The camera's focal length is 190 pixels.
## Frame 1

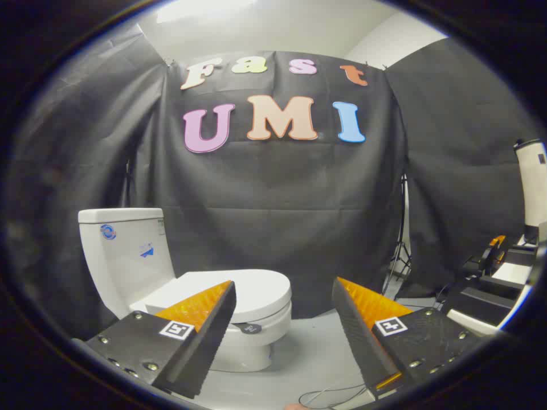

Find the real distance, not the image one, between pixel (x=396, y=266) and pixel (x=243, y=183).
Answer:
Estimated: 109.5 cm.
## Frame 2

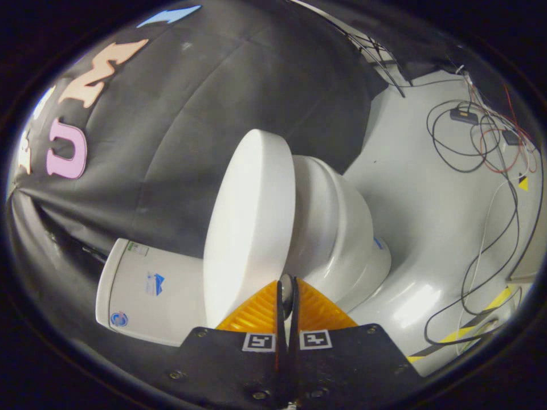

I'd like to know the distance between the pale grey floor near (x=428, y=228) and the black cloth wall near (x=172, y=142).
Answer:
Roughly 56.2 cm in a straight line.
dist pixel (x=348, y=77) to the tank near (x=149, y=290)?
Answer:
My estimate is 96.7 cm.
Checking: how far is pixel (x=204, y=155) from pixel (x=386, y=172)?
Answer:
About 44.2 cm, straight-line.
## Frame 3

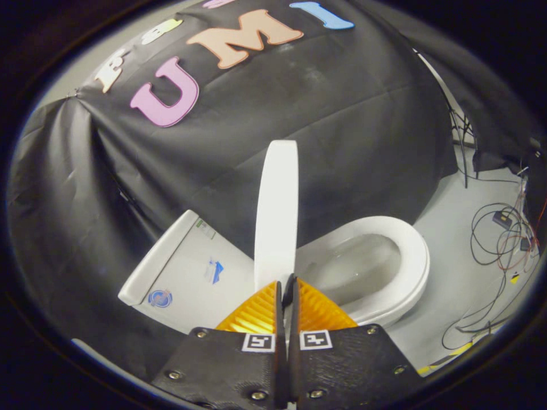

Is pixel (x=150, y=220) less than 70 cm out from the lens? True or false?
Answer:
True
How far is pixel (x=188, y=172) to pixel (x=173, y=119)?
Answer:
The distance is about 16.9 cm.
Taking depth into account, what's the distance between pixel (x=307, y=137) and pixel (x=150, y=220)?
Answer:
Roughly 50.4 cm in a straight line.
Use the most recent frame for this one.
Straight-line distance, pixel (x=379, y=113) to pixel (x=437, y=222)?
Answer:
They're about 44.7 cm apart.
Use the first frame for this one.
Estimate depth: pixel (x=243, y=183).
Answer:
Pixel (x=243, y=183) sits about 87.9 cm away.
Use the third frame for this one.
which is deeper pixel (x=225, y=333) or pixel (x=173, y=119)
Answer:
Pixel (x=173, y=119) is further away.
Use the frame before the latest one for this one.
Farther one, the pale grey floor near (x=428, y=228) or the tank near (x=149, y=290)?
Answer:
Probably the tank.
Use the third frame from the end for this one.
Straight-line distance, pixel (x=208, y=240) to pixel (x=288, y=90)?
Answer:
Estimated: 105.5 cm.
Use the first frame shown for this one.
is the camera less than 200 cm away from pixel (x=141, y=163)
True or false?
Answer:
True
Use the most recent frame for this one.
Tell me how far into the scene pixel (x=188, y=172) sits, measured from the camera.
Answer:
The camera is 44.5 cm from pixel (x=188, y=172).
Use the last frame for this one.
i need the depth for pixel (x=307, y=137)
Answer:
39.2 cm.
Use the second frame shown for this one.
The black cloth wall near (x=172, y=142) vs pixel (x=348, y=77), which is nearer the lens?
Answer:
Closer: the black cloth wall near (x=172, y=142)
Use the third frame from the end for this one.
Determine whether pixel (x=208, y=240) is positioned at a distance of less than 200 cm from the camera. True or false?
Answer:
True
